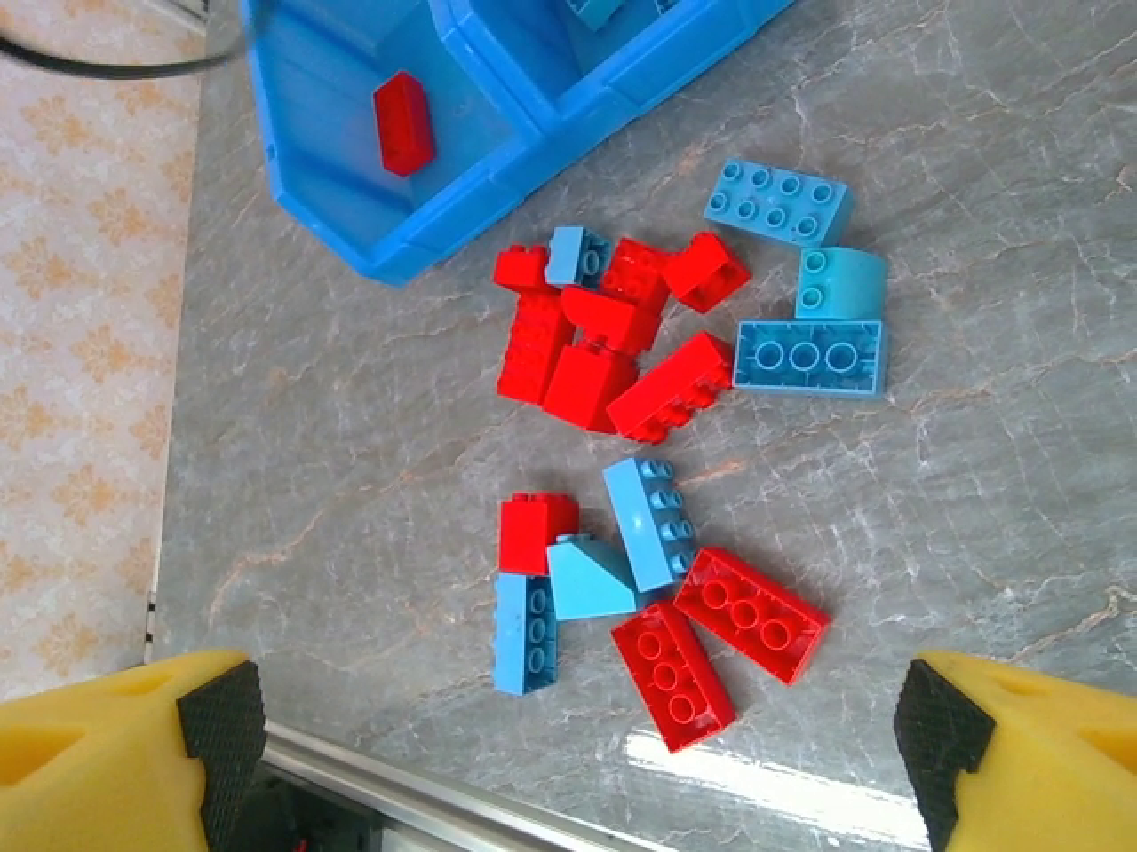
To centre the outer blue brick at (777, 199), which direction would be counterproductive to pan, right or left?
left
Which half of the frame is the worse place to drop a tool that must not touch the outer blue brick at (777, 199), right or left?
right
